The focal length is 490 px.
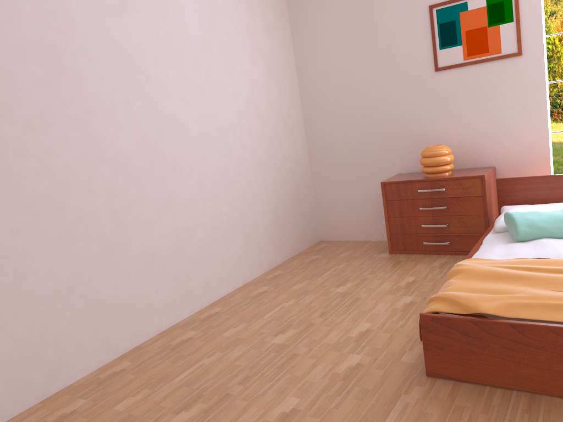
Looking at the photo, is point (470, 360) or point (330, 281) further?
point (330, 281)

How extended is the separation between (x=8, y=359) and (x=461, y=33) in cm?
375

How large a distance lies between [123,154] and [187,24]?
1142 millimetres

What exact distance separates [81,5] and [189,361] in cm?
210

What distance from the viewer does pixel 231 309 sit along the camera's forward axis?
3.40m

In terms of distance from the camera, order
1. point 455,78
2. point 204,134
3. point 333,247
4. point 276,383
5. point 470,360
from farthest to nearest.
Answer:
point 333,247 > point 455,78 > point 204,134 > point 276,383 > point 470,360

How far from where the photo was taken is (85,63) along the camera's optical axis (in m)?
2.78

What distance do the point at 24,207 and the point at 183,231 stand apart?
3.64 ft

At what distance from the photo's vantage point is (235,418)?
2.08 meters

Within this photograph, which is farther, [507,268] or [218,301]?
[218,301]

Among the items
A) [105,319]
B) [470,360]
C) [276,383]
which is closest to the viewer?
[470,360]

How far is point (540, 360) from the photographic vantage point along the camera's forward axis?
1.90 m

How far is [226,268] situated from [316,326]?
1.07 metres

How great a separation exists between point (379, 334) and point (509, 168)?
2017 millimetres

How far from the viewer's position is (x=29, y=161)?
8.16 ft

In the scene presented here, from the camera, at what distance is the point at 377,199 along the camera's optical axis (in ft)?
14.8

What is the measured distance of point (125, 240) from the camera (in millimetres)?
2963

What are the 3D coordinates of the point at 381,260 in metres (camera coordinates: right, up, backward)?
(0.82, -0.41, -3.98)

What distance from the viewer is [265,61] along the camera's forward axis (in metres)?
4.26

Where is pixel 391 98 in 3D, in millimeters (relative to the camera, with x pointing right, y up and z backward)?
(958, 982, -4237)

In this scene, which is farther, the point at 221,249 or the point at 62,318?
the point at 221,249

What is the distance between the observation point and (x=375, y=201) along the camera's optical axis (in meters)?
4.54

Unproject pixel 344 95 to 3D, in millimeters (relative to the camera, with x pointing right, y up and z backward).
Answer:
(577, 1061, -4469)
